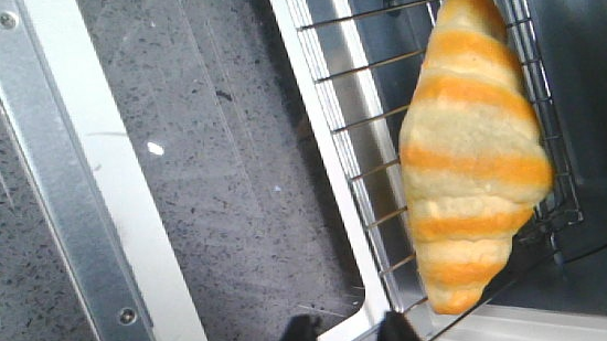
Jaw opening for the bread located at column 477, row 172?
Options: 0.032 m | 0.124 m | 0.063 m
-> 0.063 m
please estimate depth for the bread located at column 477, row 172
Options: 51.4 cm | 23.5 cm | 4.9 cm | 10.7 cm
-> 23.5 cm
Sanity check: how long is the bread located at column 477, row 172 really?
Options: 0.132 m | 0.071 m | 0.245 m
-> 0.132 m
